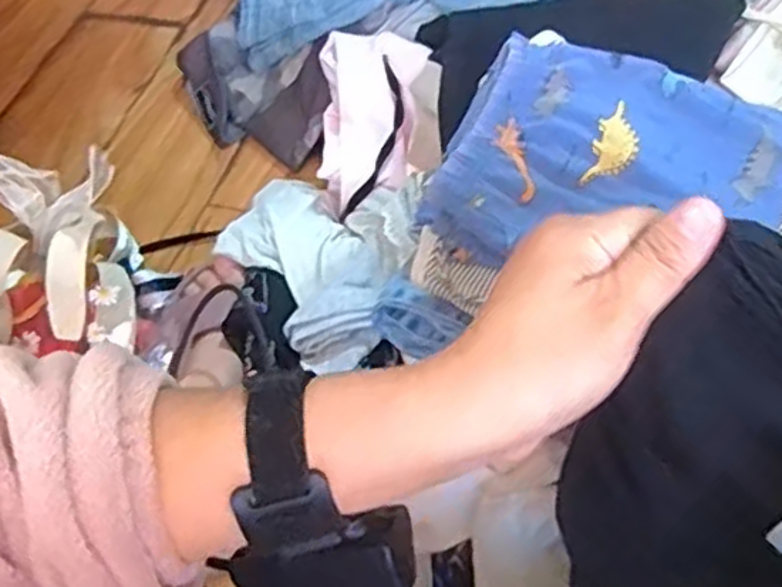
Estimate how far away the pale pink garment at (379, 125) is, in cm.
80.3
